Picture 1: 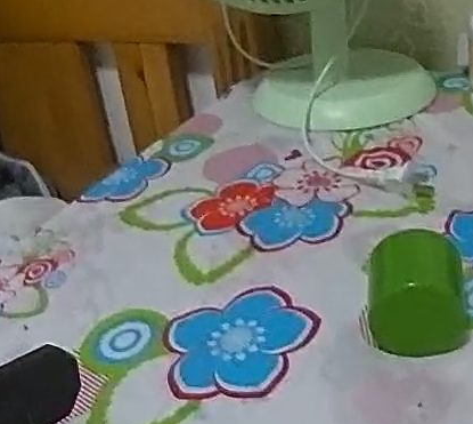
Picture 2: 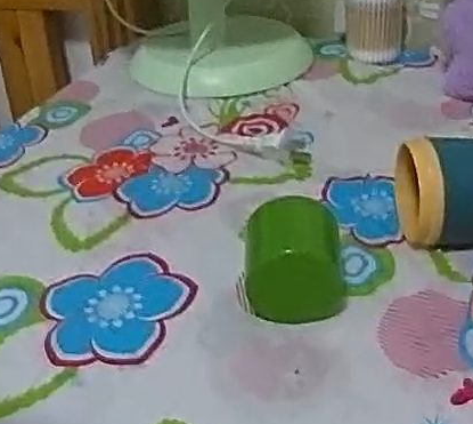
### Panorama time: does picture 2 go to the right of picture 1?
yes

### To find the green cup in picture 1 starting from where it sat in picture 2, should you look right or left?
right

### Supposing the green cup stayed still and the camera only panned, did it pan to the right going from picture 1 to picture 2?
yes

